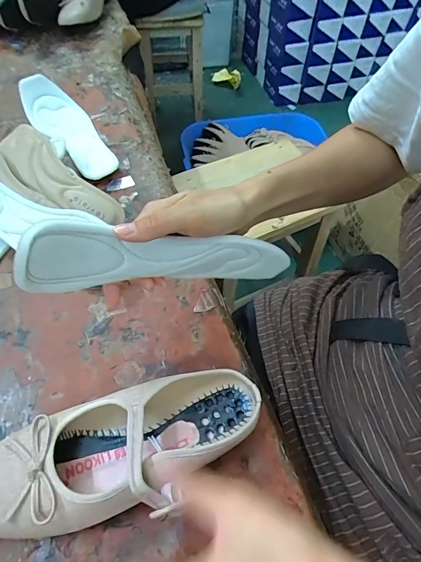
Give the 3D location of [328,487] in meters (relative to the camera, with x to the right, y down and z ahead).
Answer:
(0.120, 0.210, 0.358)

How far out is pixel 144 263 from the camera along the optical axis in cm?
29.1

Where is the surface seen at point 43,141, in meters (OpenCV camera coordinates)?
(-0.226, -0.189, 0.478)

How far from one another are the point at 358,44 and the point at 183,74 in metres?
0.850

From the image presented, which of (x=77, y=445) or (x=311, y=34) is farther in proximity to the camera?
(x=311, y=34)

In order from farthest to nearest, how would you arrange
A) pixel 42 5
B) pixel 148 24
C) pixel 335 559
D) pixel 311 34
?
pixel 311 34 → pixel 148 24 → pixel 42 5 → pixel 335 559

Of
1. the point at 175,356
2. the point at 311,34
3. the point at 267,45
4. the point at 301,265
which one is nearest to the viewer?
the point at 175,356

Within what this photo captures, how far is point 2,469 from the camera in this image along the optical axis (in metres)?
0.271

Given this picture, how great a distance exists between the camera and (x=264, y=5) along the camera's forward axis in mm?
1612

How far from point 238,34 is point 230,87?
0.246m

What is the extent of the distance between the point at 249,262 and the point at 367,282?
163mm

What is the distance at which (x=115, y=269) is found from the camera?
0.280 metres

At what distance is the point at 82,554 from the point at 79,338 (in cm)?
18.6

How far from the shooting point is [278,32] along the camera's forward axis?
5.284 feet

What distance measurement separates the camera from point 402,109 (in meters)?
0.298

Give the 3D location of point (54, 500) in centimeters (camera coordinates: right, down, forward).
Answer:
(-11.6, 16.3, 26.3)

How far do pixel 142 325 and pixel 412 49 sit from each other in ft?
1.111

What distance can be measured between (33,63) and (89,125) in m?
0.258

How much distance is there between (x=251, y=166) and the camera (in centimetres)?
82.9

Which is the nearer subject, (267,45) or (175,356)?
(175,356)

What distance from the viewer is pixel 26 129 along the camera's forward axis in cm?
48.1

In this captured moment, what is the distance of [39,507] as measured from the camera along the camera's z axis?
0.258 meters

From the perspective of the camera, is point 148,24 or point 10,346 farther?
point 148,24
